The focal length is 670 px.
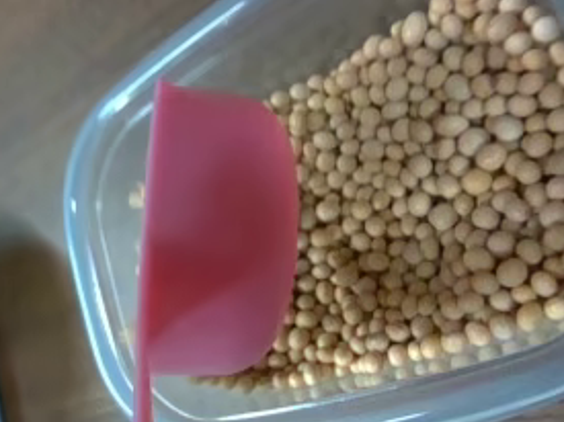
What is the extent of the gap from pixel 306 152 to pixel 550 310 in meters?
0.084

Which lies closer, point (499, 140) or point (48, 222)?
point (499, 140)

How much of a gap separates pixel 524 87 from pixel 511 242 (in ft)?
0.126

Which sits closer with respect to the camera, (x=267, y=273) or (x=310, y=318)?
(x=267, y=273)

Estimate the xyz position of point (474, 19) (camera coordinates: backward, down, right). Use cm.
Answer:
(-18.6, -4.9, 4.8)

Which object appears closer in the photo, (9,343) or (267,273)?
(267,273)

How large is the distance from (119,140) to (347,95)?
0.072 metres

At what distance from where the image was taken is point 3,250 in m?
0.351

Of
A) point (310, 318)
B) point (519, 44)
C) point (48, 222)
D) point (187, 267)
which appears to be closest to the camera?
point (187, 267)

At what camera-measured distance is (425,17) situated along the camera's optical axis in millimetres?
194

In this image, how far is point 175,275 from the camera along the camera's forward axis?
4.87 inches

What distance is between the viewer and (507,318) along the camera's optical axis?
0.578 feet

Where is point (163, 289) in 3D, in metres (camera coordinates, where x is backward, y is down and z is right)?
(-0.121, 0.015, -0.022)

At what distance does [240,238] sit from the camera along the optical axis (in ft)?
0.446

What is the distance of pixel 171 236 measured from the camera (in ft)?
0.411

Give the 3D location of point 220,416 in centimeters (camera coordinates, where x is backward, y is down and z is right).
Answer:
(-18.7, 5.9, -1.8)

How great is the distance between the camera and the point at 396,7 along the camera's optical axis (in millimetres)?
191

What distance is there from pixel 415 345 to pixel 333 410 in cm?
3.0

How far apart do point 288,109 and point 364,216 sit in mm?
42

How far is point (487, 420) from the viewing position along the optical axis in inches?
5.94

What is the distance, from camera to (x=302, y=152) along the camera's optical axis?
0.218 m

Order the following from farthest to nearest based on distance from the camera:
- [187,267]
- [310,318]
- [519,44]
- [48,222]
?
1. [48,222]
2. [310,318]
3. [519,44]
4. [187,267]
